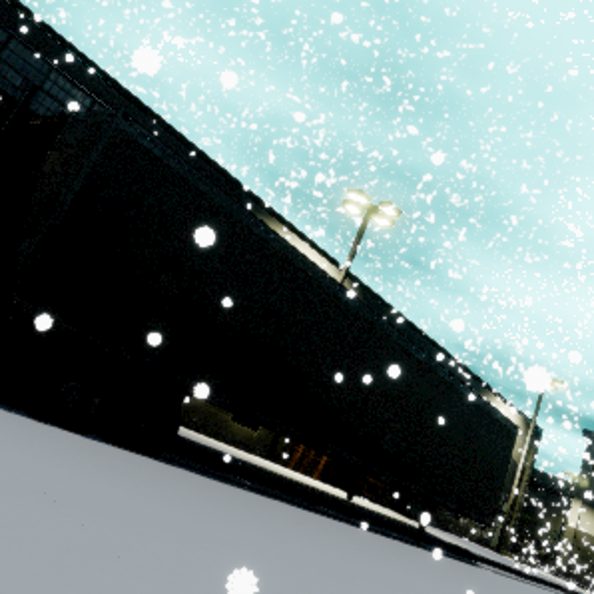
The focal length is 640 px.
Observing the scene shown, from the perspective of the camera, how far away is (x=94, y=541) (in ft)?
12.7

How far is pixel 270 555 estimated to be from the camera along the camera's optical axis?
5.96m

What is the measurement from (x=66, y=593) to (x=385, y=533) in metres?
13.0

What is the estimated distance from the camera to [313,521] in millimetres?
10873

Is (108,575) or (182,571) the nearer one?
(108,575)

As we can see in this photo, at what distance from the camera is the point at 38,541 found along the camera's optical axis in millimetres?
3400

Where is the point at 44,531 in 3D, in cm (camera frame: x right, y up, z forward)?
(-131, -120, 360)

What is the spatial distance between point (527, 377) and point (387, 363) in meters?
10.6

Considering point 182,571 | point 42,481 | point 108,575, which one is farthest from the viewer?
point 42,481

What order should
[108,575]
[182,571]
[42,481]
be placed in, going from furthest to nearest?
[42,481] → [182,571] → [108,575]

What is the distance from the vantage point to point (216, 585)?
408cm

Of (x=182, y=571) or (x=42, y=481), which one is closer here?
(x=182, y=571)

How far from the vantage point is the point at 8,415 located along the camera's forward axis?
752 cm

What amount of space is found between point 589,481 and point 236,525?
254ft

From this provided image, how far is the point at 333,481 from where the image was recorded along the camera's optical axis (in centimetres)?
2447

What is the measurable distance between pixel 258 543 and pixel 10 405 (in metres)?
4.04

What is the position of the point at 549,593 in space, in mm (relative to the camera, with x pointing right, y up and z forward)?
(8072, -9181, 21261)

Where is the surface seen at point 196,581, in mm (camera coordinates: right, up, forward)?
(-568, -1607, 3965)

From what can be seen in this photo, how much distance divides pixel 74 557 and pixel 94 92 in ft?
54.6

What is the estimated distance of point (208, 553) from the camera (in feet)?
15.9

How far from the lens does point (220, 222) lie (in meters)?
9.71

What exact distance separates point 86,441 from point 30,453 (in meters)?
2.65
